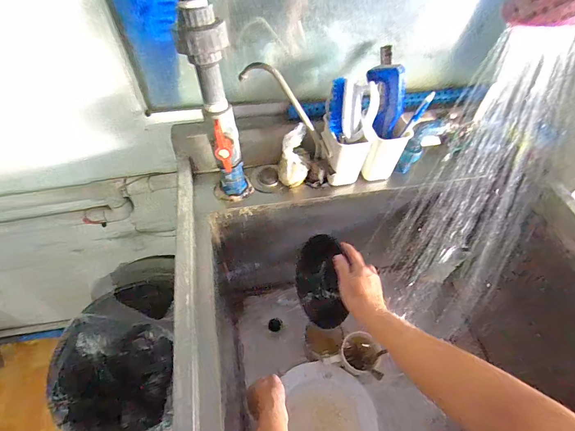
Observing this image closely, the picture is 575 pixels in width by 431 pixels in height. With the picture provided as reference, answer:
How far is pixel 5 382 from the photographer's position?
131.2 centimetres

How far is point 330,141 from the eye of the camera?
572 mm

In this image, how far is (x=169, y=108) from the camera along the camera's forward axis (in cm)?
61.6

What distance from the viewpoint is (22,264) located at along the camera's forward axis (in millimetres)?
1291

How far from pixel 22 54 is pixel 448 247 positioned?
128.5 centimetres

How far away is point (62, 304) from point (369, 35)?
160.8 centimetres

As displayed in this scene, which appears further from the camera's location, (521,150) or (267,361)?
(267,361)

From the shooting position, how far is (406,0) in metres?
0.529

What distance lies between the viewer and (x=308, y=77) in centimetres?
62.4

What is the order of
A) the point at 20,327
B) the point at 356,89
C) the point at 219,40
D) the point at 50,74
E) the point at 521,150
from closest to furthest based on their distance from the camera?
1. the point at 219,40
2. the point at 356,89
3. the point at 521,150
4. the point at 50,74
5. the point at 20,327

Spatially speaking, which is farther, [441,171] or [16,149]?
[16,149]

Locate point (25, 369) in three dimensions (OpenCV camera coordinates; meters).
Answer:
(-1.097, 0.646, 1.363)

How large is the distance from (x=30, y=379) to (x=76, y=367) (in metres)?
0.856

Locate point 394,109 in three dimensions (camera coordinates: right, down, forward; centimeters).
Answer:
(18.2, -18.0, 55.3)

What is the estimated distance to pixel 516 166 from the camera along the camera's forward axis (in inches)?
25.87

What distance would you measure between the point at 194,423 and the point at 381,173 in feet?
1.693

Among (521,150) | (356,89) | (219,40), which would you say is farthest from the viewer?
(521,150)

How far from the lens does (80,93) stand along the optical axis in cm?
104.0

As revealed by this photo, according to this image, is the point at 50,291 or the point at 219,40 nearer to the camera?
the point at 219,40

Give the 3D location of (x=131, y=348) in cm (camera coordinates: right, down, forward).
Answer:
(-40.9, 34.9, 85.2)

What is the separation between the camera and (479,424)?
336 mm

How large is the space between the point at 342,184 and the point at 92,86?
3.011 ft

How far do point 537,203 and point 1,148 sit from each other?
1369 mm
